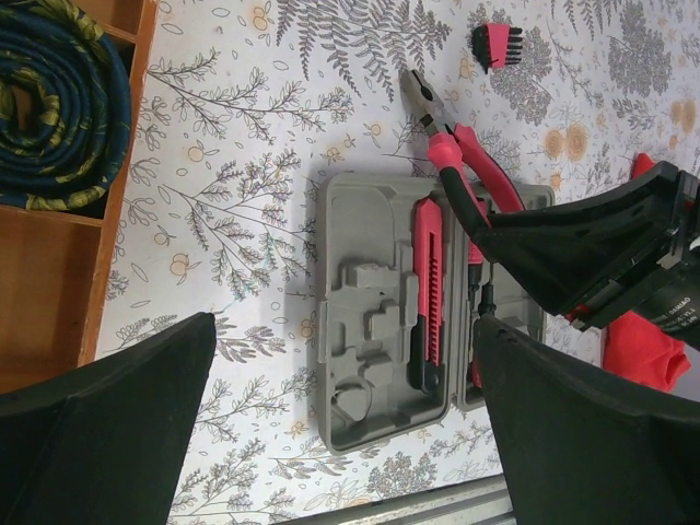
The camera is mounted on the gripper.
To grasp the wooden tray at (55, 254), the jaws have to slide left.
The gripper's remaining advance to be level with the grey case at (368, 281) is 4.3 inches.
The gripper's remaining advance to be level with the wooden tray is 2.6 inches.
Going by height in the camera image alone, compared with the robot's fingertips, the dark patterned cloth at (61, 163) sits higher.
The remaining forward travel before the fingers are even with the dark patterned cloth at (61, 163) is 2.9 inches.
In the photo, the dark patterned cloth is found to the left of the gripper.
